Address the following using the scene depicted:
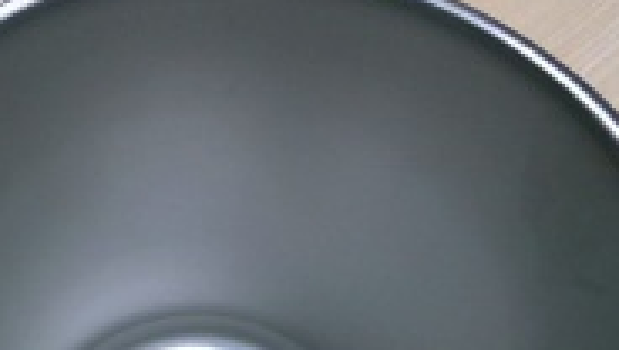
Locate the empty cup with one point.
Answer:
(257, 324)

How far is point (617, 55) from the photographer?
0.860ft

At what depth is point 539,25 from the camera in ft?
0.875

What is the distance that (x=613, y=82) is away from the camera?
252 mm

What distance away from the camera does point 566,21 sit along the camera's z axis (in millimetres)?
271

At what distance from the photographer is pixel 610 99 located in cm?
24.6

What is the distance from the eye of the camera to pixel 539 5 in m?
0.274

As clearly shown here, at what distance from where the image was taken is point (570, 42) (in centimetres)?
26.3
